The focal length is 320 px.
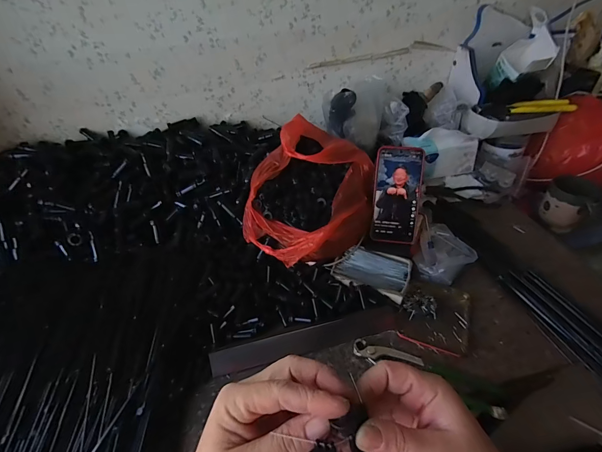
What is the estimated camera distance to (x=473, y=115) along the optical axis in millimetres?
757

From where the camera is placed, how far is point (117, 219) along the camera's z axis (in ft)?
2.003

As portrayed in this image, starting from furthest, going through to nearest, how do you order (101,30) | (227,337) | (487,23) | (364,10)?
1. (487,23)
2. (364,10)
3. (101,30)
4. (227,337)

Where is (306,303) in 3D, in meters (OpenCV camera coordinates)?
(0.008, 0.128, 0.520)

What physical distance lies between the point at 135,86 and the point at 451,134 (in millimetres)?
701

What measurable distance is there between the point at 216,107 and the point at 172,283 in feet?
1.472

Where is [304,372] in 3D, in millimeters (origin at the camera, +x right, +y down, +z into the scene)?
(2, 101, 218)

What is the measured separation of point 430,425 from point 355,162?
426 millimetres

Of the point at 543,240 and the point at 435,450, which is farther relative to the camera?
the point at 543,240

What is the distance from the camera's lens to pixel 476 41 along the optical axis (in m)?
0.804

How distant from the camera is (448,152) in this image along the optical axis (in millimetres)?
722

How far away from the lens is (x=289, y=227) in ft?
1.802

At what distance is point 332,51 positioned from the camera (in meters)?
0.741

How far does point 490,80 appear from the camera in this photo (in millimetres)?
831

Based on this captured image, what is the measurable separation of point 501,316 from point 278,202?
0.415 meters

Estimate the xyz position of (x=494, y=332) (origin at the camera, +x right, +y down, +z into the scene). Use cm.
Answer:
(30.1, 16.6, 49.3)

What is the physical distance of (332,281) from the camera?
536 mm

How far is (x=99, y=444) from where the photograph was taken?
37.2 cm

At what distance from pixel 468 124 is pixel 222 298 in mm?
700

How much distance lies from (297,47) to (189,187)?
400 millimetres

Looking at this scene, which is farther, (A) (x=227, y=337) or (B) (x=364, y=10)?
(B) (x=364, y=10)

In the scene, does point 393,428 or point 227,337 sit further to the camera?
point 227,337

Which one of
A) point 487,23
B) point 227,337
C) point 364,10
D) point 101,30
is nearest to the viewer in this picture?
point 227,337
